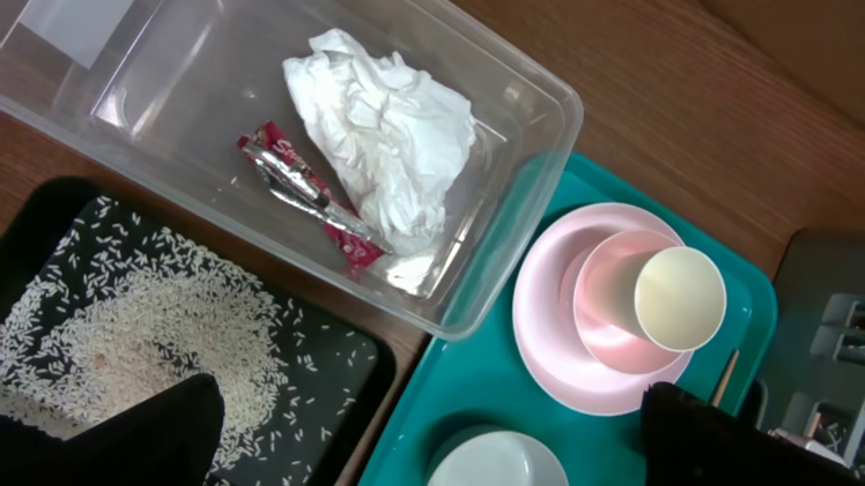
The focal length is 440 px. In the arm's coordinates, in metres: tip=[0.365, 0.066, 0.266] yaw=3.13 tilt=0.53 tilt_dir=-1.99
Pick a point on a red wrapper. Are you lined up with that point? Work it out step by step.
Red wrapper: pixel (361, 251)
Where the gripper would land: (368, 306)
Gap right in the picture: about 0.000 m
Gap up in the picture: about 0.034 m
Picture right, in the arm's axes = (cos(yaw), sin(yaw)) = (cos(3.13), sin(3.13)) = (-1.000, 0.012)
Picture up, in the arm's axes = (-sin(yaw), cos(yaw)) = (-0.012, -1.000)
Move = gap right * picture right + gap up * picture up = 0.000 * (-1.000, 0.012) + 0.034 * (-0.012, -1.000) = (0.000, -0.034) m
Target = tip + move = (0.365, 0.066) + (0.000, -0.034) = (0.365, 0.032) m
Distance to move = sqrt(0.000^2 + (-0.034)^2) = 0.034 m
Lined up (within 0.02 m)? 0.034 >= 0.02, so no
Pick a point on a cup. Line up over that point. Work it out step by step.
Cup: pixel (653, 290)
Where the gripper would land: (368, 306)
Gap right in the picture: about 0.210 m
Gap up in the picture: about 0.006 m
Picture right, in the arm's axes = (cos(yaw), sin(yaw)) = (cos(3.13), sin(3.13)) = (-1.000, 0.012)
Picture up, in the arm's axes = (-sin(yaw), cos(yaw)) = (-0.012, -1.000)
Move = gap right * picture right + gap up * picture up = 0.210 * (-1.000, 0.012) + 0.006 * (-0.012, -1.000) = (-0.210, -0.003) m
Target = tip + move = (0.365, 0.066) + (-0.210, -0.003) = (0.155, 0.063) m
Distance to move = sqrt((-0.210)^2 + (-0.003)^2) = 0.210 m
Already lined up (within 0.02 m)? 0.210 >= 0.02, so no
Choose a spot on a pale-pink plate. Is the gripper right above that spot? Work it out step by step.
Pale-pink plate: pixel (596, 390)
Where the gripper would land: (368, 306)
Gap right in the picture: about 0.211 m
Gap up in the picture: about -0.090 m
Picture right, in the arm's axes = (cos(yaw), sin(yaw)) = (cos(3.13), sin(3.13)) = (-1.000, 0.012)
Picture up, in the arm's axes = (-sin(yaw), cos(yaw)) = (-0.012, -1.000)
Move = gap right * picture right + gap up * picture up = 0.211 * (-1.000, 0.012) + (-0.090) * (-0.012, -1.000) = (-0.210, 0.093) m
Target = tip + move = (0.365, 0.066) + (-0.210, 0.093) = (0.155, 0.159) m
Distance to move = sqrt((-0.210)^2 + 0.093^2) = 0.230 m
Lined up (within 0.02 m)? 0.230 >= 0.02, so no
